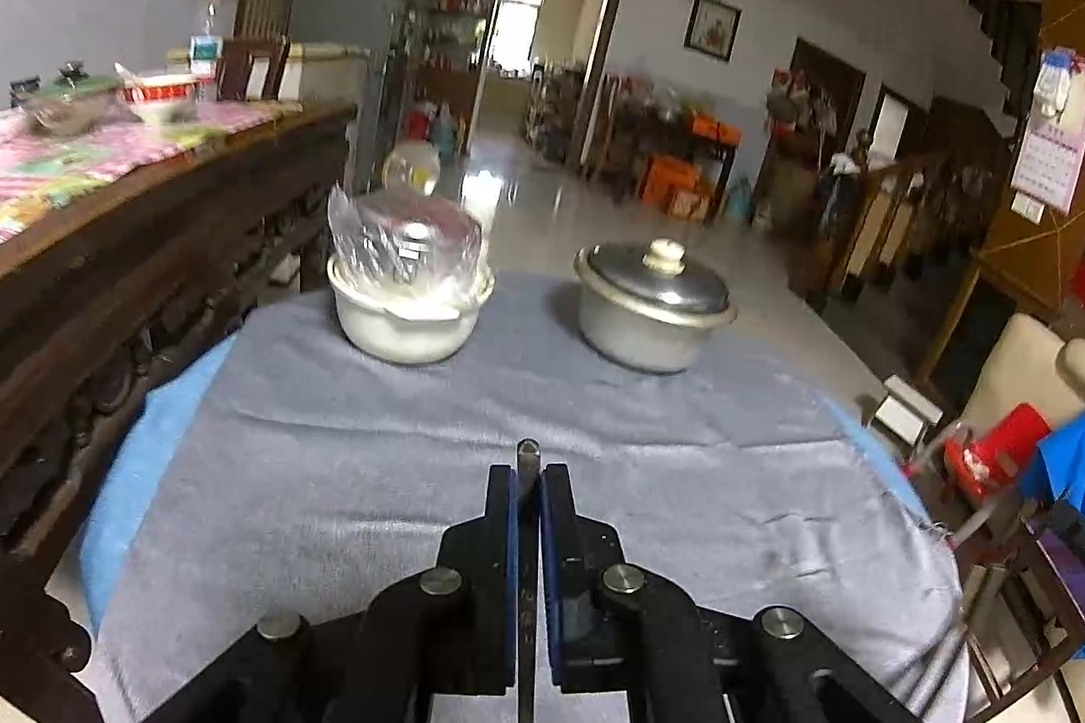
Q: 0.1 m of clearance, enough for the lidded metal pot?
A: No.
Q: Work out which of the lidded metal pot and the grey cloth is closer to the camera.
A: The grey cloth.
Q: Compute the norm of the vector from the lidded metal pot at (651, 308) to the grey cloth at (437, 485). (Unit: m)
A: 0.314 m.
